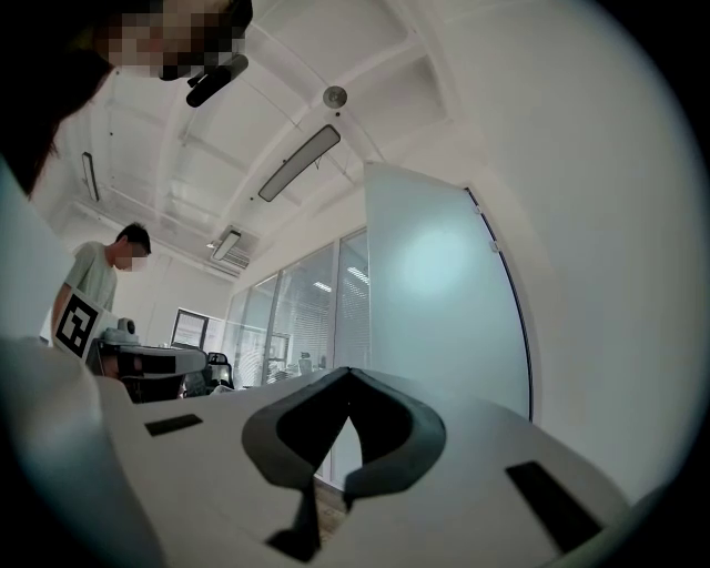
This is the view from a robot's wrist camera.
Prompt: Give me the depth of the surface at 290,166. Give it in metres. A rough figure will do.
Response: About 1.4 m from the camera.

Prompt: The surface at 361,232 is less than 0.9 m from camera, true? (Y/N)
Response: N.

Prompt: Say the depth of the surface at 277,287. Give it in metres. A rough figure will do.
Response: Estimated at 2.3 m.

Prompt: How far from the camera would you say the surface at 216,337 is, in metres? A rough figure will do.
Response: It's 3.4 m away.

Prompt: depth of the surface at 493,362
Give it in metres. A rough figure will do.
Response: That's 0.6 m.

